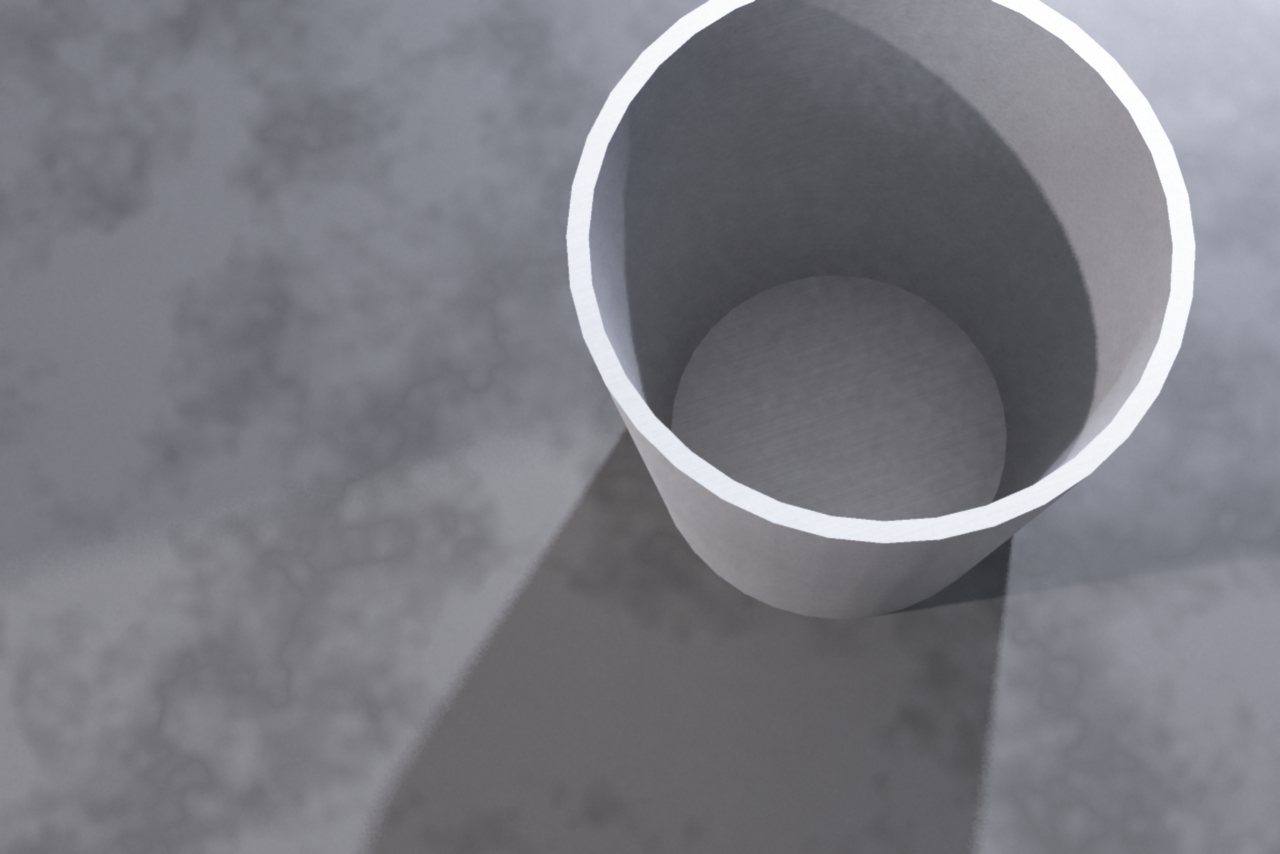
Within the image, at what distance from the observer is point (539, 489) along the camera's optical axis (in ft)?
1.725

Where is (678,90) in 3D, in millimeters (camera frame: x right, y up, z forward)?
(6, 48, 462)

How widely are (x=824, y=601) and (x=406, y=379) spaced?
0.269ft

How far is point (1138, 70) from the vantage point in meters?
0.550

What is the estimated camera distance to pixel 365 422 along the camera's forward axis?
0.529 meters

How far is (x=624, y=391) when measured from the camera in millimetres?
437

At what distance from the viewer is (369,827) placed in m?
0.508

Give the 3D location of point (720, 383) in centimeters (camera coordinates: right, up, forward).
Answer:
(1.3, 0.7, 52.8)

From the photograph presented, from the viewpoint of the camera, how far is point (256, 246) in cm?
53.9

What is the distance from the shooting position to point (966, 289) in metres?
0.521

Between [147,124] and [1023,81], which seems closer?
[1023,81]

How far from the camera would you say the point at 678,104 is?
46.5 cm

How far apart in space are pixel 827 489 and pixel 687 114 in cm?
8.0

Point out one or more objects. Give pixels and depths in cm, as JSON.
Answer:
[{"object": "cup", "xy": [875, 282], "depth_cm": 53.3}]

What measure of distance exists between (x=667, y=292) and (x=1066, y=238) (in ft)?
0.206

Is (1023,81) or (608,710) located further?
(608,710)

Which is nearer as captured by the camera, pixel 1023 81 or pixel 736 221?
pixel 1023 81
